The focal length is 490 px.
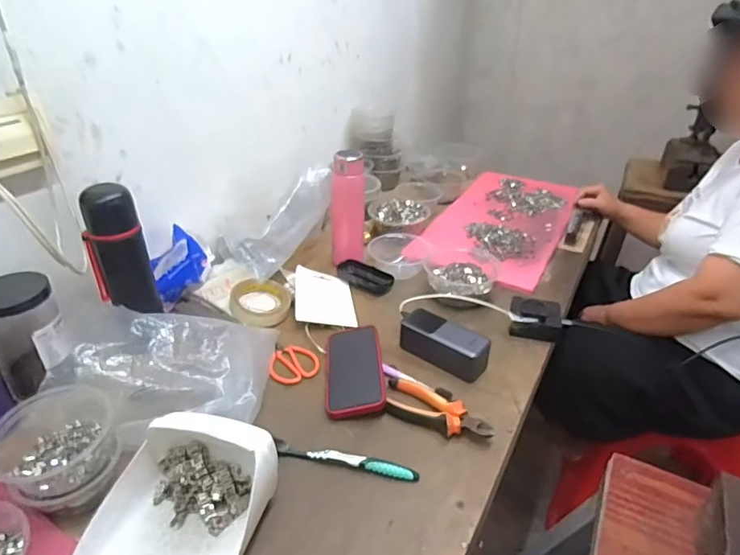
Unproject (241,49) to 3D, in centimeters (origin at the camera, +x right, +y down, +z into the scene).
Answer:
(-23.2, -41.1, 87.7)

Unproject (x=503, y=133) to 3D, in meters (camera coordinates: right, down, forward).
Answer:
(0.503, -0.541, 1.843)

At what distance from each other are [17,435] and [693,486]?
0.778 m

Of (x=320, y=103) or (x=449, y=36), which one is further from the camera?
(x=449, y=36)

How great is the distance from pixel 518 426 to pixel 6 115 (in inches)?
28.70

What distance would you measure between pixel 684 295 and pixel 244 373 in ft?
2.461

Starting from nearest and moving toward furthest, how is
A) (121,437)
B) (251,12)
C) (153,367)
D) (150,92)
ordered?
(121,437), (153,367), (150,92), (251,12)

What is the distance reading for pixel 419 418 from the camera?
628mm

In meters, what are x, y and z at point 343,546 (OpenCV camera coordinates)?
(-0.027, 0.269, 0.488)

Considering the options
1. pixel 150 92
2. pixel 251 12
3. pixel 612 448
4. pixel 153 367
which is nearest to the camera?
pixel 153 367

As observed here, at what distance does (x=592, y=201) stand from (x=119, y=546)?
110.3cm

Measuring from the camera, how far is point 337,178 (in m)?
0.875

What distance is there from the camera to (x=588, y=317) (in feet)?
3.460

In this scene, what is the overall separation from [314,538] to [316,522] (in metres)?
0.016

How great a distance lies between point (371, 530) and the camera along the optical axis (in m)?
0.503

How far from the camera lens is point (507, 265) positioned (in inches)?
36.80

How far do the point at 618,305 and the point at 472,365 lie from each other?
18.05 inches

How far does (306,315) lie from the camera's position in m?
0.790

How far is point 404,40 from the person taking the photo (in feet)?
4.389

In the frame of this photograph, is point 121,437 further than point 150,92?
No

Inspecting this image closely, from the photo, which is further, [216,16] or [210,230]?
[210,230]

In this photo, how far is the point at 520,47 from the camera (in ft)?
5.585

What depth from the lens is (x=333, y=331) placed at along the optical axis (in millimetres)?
770
